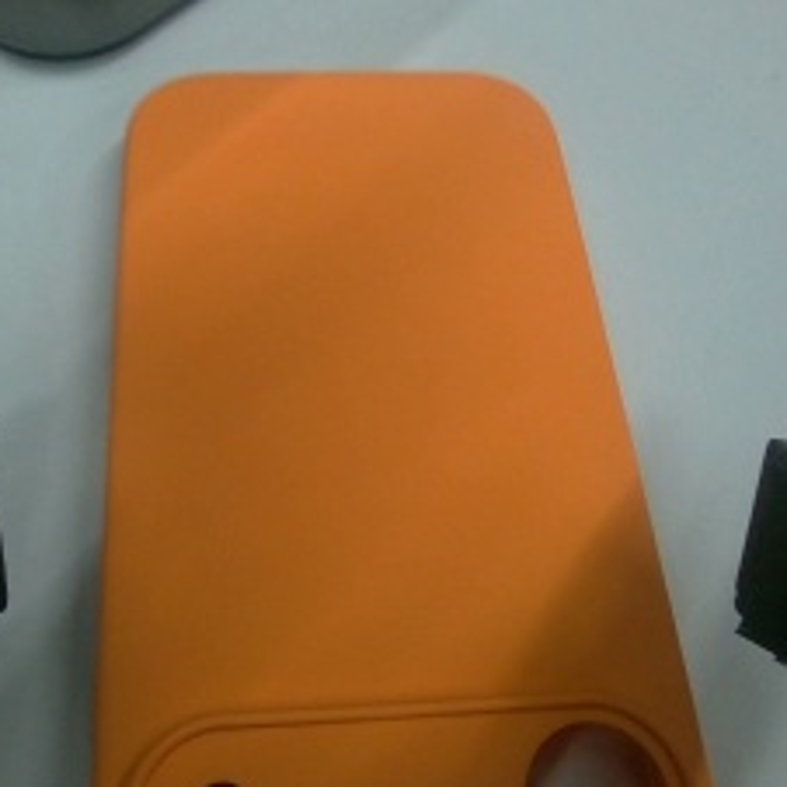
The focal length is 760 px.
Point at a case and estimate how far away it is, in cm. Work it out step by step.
Location: (367, 430)
Edges: (109, 452), (632, 452)
Apparent size = 632 - 109 = 523 px
True size ≈ 7.4 cm
Depth = focal length * true size / apparent size = 760 * 7.4 / 523 = 10.8 cm
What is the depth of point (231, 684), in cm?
9.3
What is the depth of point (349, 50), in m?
0.153
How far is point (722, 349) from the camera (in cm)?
13.0
